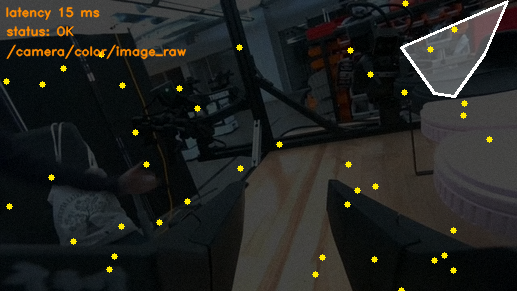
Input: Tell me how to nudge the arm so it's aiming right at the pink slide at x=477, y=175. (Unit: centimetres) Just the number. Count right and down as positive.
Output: (9.1, -0.1)
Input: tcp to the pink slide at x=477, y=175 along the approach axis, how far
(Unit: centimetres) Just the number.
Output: 1.2
